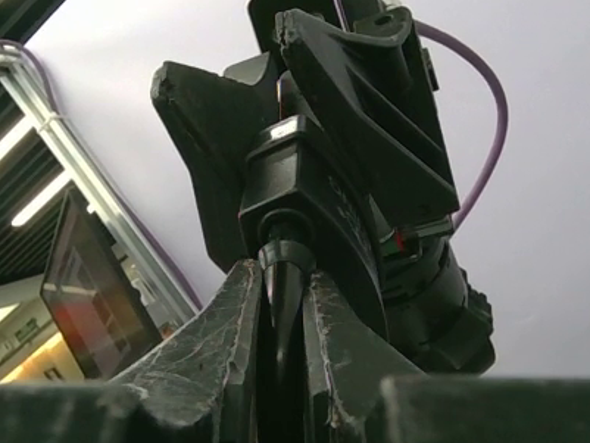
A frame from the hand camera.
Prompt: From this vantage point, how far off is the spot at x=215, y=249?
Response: about 204 mm

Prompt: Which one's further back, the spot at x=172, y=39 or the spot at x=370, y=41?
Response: the spot at x=172, y=39

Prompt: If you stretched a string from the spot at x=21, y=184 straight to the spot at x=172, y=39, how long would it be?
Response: about 3379 mm

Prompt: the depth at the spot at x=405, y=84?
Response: about 225 mm

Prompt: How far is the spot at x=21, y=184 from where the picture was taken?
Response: about 3779 mm

